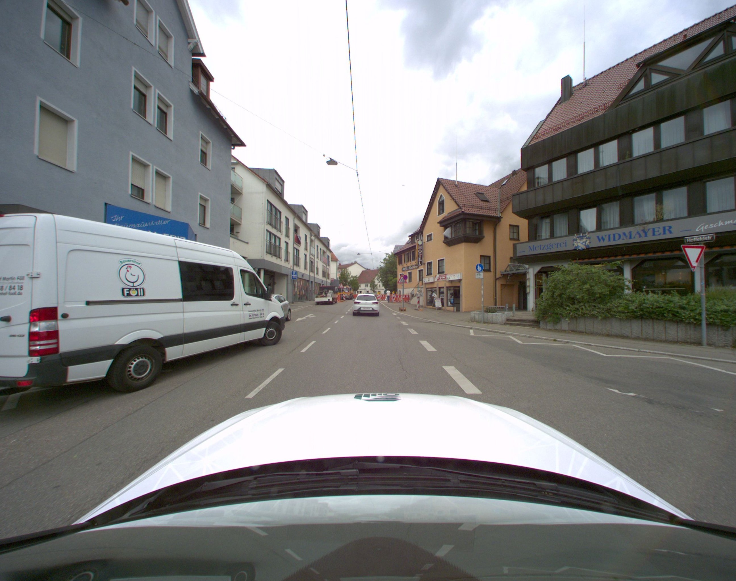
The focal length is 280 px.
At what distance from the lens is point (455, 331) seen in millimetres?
11223

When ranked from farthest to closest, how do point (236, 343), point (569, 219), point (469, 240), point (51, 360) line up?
1. point (469, 240)
2. point (569, 219)
3. point (236, 343)
4. point (51, 360)

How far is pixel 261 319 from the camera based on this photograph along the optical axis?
7444 mm

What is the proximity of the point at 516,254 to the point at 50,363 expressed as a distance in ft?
57.2

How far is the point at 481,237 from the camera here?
2184 centimetres

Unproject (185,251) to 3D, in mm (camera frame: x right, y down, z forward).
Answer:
(-3662, -718, 5369)

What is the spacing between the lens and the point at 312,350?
23.4 ft

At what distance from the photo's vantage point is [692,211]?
1072cm

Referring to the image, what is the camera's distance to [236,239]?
895 inches

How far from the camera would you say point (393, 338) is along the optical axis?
9000 mm

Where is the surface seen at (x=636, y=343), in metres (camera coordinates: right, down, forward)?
(7.91, 1.61, 8.28)

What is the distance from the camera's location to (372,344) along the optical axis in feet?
26.0

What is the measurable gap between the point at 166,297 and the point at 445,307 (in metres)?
21.7

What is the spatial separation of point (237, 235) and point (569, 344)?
83.1ft

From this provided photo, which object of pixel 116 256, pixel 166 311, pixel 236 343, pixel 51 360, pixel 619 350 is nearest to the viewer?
pixel 51 360

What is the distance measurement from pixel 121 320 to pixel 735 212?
57.1ft

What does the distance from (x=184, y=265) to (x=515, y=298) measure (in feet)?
77.8

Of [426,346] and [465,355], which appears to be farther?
[426,346]

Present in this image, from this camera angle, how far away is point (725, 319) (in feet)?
24.9

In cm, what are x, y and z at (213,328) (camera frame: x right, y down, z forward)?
(-338, 83, 582)

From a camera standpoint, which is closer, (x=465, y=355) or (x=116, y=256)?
(x=116, y=256)

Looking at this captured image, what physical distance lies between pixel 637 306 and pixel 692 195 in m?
5.98

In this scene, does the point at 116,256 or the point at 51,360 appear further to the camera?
the point at 116,256
